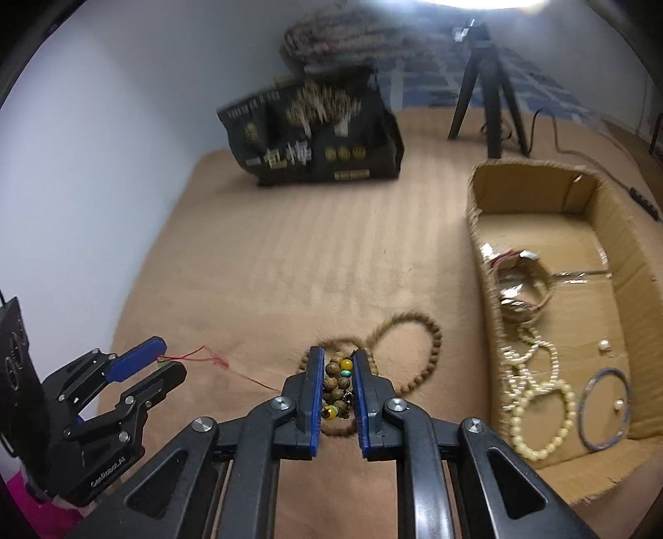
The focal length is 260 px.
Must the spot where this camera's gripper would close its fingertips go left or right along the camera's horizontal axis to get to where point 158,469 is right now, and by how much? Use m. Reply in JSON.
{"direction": "left", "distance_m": 0.046}

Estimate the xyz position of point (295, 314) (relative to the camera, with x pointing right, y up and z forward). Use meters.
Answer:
(-0.037, -0.026, 0.245)

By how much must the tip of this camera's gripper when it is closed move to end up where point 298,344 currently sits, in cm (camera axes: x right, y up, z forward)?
(-3.4, -1.5, 10.0)

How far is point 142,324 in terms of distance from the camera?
331mm

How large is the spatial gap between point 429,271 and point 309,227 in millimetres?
150

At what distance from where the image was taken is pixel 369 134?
9.68 inches

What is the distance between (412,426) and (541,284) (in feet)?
0.62

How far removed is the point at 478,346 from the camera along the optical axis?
0.17 m

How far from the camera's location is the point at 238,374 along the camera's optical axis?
23.5cm

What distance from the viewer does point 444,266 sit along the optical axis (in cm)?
21.6

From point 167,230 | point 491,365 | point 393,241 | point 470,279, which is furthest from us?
point 167,230

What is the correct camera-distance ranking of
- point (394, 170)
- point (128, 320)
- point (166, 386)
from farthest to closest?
point (128, 320) → point (394, 170) → point (166, 386)

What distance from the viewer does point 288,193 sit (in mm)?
345

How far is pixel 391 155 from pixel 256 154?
193 millimetres

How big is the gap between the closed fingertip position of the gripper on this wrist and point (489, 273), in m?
0.11

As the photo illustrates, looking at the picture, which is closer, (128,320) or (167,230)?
(128,320)

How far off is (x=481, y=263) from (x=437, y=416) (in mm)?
115

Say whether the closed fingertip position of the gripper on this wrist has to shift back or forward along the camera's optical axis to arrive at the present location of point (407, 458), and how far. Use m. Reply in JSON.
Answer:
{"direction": "back", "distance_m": 0.078}

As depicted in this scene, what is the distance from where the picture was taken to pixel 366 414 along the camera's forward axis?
0.07m

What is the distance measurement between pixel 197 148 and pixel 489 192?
2.101ft

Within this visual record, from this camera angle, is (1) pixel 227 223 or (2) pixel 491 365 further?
(1) pixel 227 223

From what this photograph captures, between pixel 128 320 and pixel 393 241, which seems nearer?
pixel 393 241

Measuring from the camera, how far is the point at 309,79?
0.21 meters

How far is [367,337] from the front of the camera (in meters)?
0.21

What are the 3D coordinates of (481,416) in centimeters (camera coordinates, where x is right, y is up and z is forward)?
(10.9, -9.5, 14.8)

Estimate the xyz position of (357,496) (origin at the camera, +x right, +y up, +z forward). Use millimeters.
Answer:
(18, -162, 149)

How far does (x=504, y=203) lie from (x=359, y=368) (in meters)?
0.22
